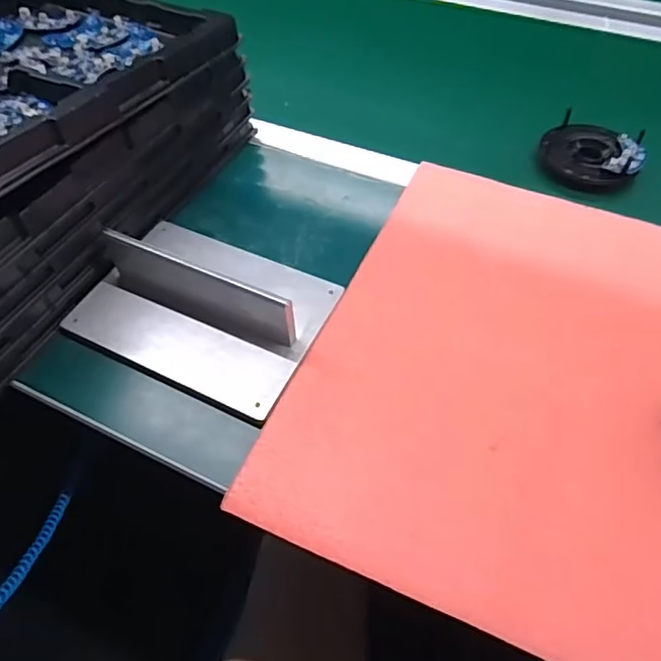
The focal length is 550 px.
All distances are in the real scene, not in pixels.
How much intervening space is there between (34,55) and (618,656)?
2.165ft

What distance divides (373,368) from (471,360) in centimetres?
7.9

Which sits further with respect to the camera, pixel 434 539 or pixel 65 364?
pixel 65 364

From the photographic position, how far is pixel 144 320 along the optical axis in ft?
1.54

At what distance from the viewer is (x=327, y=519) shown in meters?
0.37

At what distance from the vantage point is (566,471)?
1.248 ft

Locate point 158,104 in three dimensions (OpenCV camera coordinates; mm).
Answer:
(-153, -202, 484)

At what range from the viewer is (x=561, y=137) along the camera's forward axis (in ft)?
1.96

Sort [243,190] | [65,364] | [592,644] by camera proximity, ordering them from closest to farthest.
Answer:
[592,644]
[65,364]
[243,190]

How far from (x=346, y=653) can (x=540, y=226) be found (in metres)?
0.46

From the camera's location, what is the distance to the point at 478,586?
0.35m

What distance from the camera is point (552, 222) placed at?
53.3cm

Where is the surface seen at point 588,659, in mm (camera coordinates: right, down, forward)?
(146, 185, 323)

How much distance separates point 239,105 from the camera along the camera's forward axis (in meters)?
0.59

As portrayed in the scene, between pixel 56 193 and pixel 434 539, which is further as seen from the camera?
pixel 56 193

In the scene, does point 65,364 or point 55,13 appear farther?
point 55,13

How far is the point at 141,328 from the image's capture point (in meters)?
0.46

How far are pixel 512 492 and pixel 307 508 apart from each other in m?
0.14

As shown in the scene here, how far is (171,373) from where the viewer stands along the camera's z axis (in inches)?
17.32

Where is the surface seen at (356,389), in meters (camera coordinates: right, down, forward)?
(0.020, 0.045, 0.426)

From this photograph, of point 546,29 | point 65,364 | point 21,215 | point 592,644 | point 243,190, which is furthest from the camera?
point 546,29

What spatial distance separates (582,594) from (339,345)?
0.23 meters

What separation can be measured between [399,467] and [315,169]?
13.47 inches
